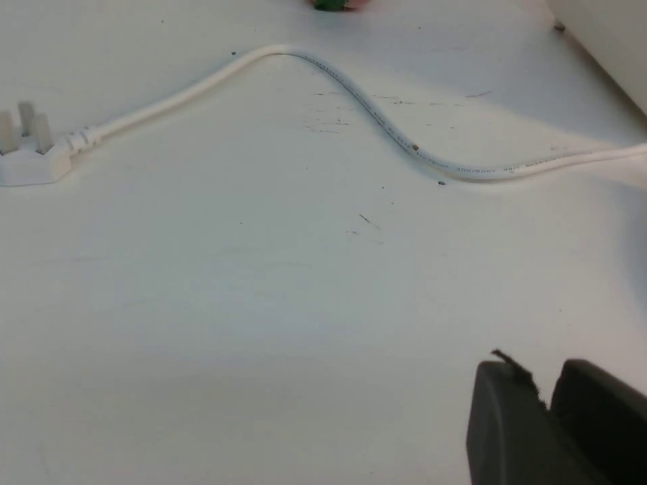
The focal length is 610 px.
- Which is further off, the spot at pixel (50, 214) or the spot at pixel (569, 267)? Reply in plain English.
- Farther: the spot at pixel (569, 267)
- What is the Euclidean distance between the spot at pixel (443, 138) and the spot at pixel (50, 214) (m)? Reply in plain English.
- ~0.245 m
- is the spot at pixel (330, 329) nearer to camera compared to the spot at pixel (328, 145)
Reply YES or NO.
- YES.
